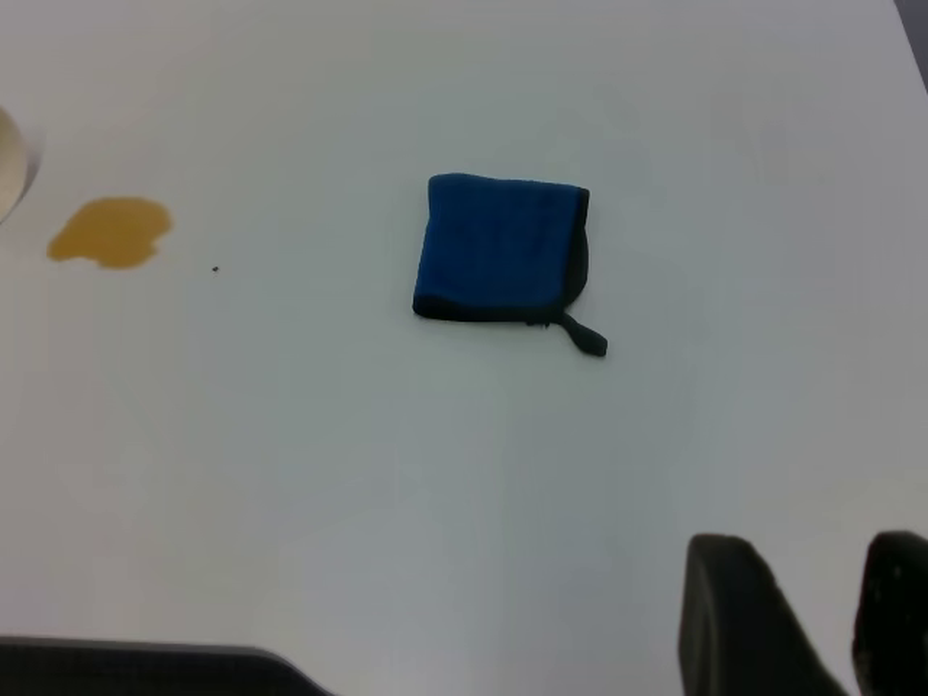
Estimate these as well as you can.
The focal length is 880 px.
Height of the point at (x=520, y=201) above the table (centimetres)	2
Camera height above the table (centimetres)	47
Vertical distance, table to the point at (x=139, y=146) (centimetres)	0
